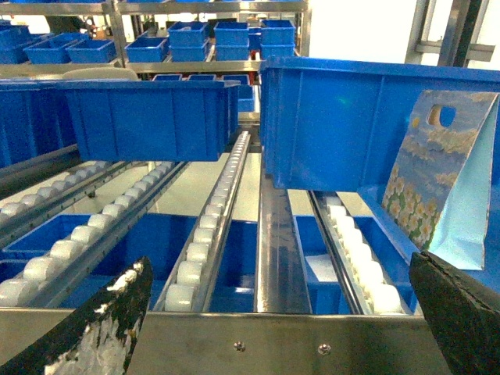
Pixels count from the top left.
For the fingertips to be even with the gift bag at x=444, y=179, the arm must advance 166 millimeters.
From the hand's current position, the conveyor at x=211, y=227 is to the left.
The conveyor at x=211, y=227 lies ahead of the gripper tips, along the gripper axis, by 248 millimeters.
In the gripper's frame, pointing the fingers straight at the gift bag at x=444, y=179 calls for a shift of 154 millimeters right and 58 millimeters down.
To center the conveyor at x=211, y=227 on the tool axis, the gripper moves 67 millimeters left and 171 millimeters down.
